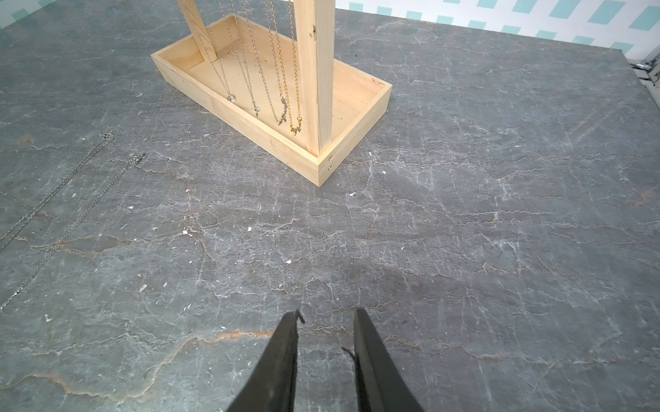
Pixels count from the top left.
Determine the distance from the spot at (158,325) to the spot at (362,312). [cm] No need to be exact. Tell me briefly.
Answer:
Looks like 19cm.
Find the distance between the spot at (158,325) and the camera. [cm] No need to be exact. Tell me briefly.
Answer:
Its depth is about 19cm.
Which of the spot at (417,17) and the spot at (362,312) is at the front, depth-wise? Tell me briefly.
Answer:
I'd say the spot at (362,312).
Seen from the camera, which is farther off, the spot at (449,106) or the spot at (412,319)? Tell me briefly.
Answer:
I'd go with the spot at (449,106).
Range to the spot at (188,128) in cm? No need to be exact. Tell me briefly.
Answer:
Somewhere near 31cm.
Checking: how far is the spot at (54,51) from my camera right now in cm? No need to be exact. Tell me briefly.
Answer:
Roughly 40cm from the viewpoint.
